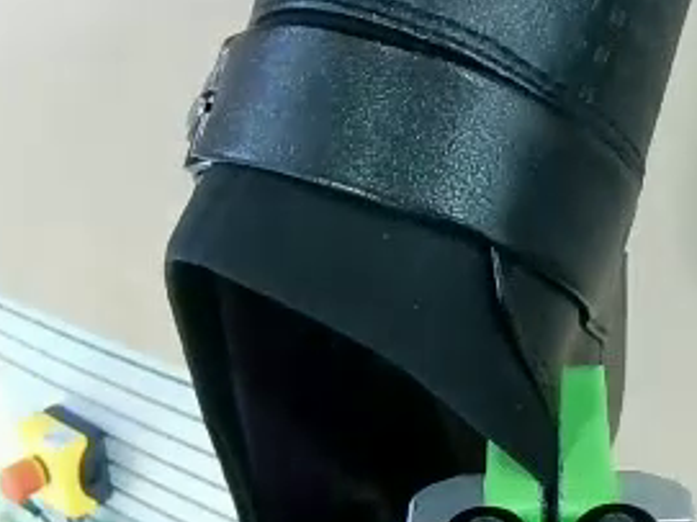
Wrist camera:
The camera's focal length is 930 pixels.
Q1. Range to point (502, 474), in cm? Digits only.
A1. 13.0

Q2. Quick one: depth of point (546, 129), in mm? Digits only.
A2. 122

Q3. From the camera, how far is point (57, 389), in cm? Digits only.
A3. 89.9

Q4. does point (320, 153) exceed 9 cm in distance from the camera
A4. yes

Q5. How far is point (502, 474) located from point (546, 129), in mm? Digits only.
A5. 49

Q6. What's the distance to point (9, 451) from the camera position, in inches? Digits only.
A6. 36.2

